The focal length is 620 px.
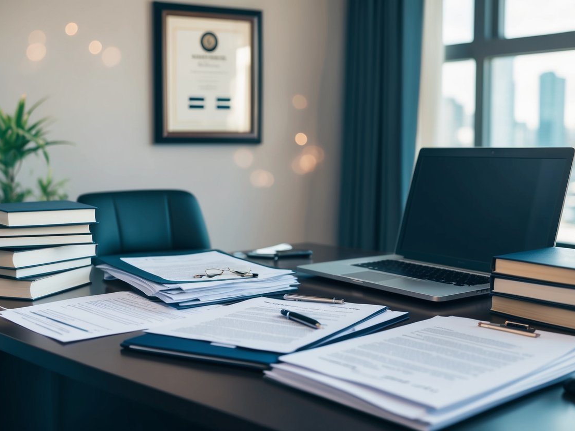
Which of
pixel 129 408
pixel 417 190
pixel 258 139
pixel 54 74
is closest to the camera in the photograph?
pixel 129 408

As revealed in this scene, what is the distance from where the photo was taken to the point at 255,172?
10.5ft

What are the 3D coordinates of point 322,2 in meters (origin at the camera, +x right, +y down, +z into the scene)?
(0.19, -1.14, 3.33)

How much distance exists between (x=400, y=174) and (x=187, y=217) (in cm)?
140

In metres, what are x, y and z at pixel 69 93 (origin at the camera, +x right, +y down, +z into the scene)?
(-0.94, -0.53, 2.68)

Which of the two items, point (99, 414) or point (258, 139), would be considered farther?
point (258, 139)

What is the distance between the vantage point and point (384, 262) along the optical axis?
1.46 metres

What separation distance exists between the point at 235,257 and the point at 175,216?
22.0 inches

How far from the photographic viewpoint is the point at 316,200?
3424 mm

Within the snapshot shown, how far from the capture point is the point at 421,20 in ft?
9.89

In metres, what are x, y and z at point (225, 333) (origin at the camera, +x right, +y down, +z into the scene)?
(-0.09, 0.16, 0.86)

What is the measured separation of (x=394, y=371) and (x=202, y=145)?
2.46m

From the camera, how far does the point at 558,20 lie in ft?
8.76

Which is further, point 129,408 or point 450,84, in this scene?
point 450,84

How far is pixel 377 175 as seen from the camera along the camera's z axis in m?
3.18

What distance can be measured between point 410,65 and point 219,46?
93 cm

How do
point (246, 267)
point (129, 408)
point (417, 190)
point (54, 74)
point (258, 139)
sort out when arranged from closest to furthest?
1. point (129, 408)
2. point (246, 267)
3. point (417, 190)
4. point (54, 74)
5. point (258, 139)

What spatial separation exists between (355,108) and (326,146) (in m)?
0.27

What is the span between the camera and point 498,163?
4.53ft

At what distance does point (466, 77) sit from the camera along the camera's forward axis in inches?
118

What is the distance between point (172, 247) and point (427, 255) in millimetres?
808

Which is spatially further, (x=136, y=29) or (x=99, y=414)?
(x=136, y=29)

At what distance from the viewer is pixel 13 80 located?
2529mm
